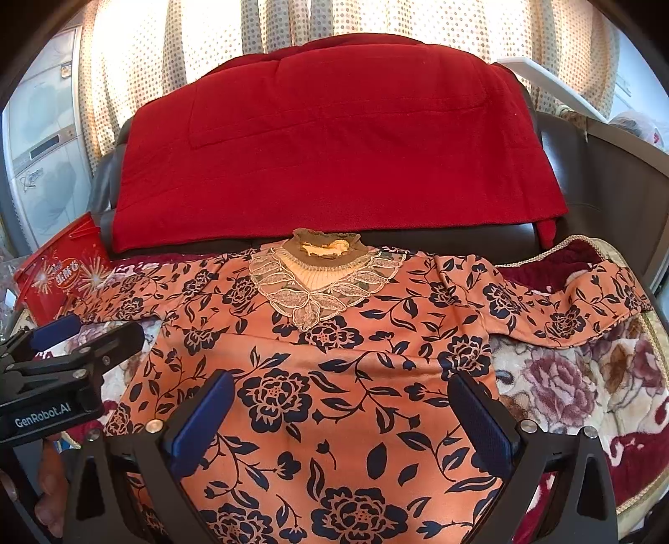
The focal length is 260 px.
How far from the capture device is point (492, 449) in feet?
0.228

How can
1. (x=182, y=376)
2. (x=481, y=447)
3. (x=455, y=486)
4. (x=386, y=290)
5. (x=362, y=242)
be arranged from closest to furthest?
1. (x=481, y=447)
2. (x=455, y=486)
3. (x=182, y=376)
4. (x=386, y=290)
5. (x=362, y=242)

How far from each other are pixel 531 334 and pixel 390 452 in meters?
0.278

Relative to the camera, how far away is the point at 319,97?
0.480 m

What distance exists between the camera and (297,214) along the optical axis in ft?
1.774

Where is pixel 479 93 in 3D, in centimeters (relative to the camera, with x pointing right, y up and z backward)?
(34.8, 47.8, -42.8)

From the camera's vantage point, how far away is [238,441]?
0.707ft

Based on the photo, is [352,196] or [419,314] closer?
[419,314]

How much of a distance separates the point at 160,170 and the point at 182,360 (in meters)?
0.574

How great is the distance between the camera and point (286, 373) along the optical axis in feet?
0.920

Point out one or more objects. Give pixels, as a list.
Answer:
- flowered blanket [586,377]

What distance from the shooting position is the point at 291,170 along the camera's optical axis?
20.68 inches

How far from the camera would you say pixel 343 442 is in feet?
0.711

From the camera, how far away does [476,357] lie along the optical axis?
278mm

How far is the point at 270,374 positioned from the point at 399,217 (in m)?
0.401

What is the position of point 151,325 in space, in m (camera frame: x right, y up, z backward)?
(-0.329, -0.067, -0.361)

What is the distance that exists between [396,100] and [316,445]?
2.130 ft

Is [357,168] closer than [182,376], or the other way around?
[182,376]
